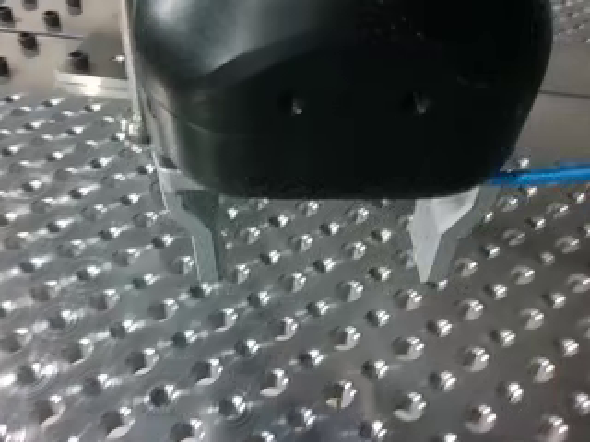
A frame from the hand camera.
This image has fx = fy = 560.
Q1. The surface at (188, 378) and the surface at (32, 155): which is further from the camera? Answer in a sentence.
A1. The surface at (32, 155) is farther.

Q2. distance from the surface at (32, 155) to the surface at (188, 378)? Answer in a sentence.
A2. It's about 133mm.

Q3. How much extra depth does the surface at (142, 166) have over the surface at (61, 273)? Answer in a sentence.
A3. The surface at (142, 166) is 47mm farther back.

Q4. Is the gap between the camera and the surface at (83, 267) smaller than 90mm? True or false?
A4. false

